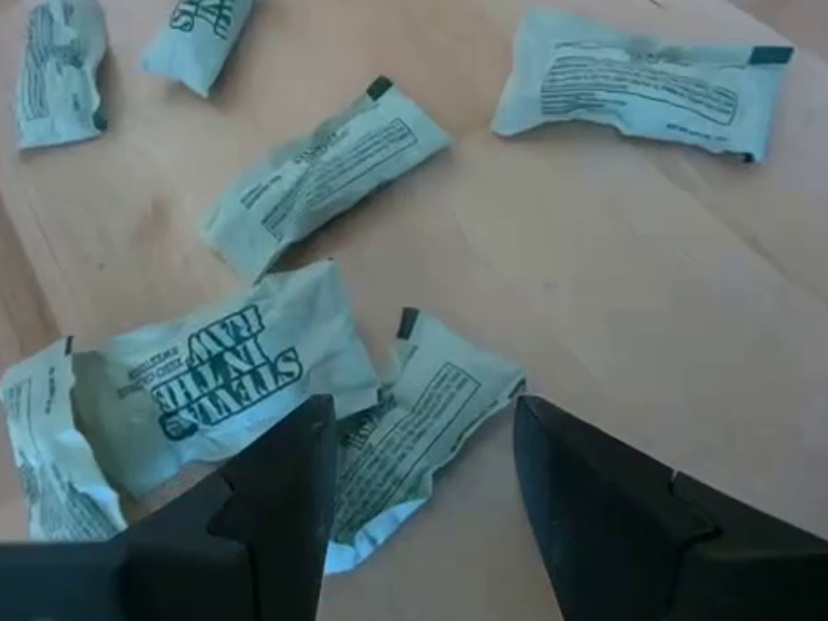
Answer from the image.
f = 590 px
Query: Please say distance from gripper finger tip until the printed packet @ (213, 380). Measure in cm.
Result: 4.2
